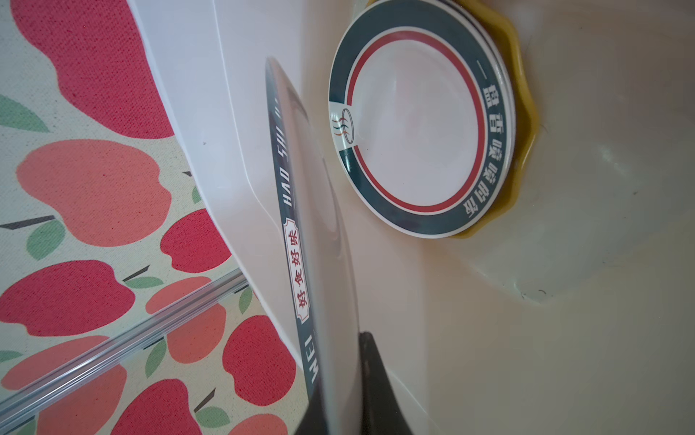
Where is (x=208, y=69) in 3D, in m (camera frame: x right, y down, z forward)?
(-0.114, -0.103, 0.193)

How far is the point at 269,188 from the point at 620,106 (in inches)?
11.10

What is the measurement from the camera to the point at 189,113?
0.202 metres

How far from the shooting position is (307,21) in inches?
8.62

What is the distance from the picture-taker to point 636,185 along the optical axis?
14.4cm

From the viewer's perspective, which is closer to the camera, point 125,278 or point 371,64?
point 371,64

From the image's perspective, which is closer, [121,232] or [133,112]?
[133,112]

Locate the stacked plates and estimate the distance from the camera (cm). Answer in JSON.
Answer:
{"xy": [413, 144], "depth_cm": 21.5}

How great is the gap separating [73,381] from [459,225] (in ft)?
2.466

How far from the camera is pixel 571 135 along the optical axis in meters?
0.156

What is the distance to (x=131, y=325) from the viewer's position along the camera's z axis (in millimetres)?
531

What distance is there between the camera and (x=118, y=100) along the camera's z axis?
0.300m

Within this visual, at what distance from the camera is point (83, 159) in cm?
31.4

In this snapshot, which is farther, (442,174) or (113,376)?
(113,376)

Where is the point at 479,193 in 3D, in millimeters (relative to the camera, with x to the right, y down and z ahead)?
(93, -10, 177)

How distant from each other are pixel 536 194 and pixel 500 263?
0.072 m

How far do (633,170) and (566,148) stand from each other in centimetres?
3.4

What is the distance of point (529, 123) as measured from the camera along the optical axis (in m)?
0.145
